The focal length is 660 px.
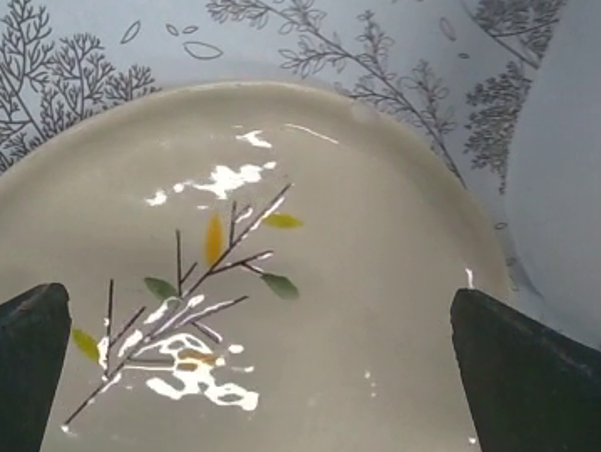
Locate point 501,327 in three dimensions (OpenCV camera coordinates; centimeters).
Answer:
(3.7, 1.9, 12.4)

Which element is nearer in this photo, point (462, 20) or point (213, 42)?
point (213, 42)

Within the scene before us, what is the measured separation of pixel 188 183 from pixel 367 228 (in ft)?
0.212

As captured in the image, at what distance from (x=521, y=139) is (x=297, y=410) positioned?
0.396 ft

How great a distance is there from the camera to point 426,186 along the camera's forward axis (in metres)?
0.230

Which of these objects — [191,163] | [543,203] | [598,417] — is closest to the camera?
[598,417]

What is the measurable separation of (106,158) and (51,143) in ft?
0.050

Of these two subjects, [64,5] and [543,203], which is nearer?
[64,5]

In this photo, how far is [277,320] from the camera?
0.694 ft

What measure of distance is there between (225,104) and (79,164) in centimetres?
4.5

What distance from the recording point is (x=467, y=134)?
0.770 feet

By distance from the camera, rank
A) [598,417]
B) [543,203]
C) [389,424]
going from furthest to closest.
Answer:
[389,424], [543,203], [598,417]

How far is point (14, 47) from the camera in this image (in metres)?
0.163

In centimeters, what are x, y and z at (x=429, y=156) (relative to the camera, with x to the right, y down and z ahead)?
(4.4, -2.4, 22.8)

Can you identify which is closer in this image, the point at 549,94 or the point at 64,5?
the point at 64,5

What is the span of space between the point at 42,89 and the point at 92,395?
0.287 feet

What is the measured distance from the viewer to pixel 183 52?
0.183 m

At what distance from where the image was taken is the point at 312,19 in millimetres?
200

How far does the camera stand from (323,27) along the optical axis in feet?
0.663

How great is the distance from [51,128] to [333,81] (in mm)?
87

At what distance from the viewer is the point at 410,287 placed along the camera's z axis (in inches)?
9.21

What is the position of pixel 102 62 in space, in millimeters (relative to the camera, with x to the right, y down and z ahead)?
(-53, -44, 174)

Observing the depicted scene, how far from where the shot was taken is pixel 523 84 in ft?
0.796
